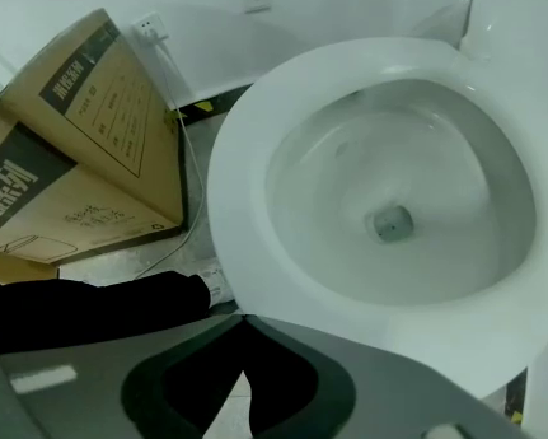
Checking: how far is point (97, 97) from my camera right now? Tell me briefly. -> In this image, the depth of point (97, 97) is roughly 9 inches.
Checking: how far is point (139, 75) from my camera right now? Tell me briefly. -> In this image, the depth of point (139, 75) is roughly 16 inches.
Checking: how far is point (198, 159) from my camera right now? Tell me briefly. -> In this image, the depth of point (198, 159) is roughly 27 inches.
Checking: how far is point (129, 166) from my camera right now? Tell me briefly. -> In this image, the depth of point (129, 166) is roughly 13 inches.
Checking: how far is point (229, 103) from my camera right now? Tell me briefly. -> In this image, the depth of point (229, 103) is roughly 28 inches.
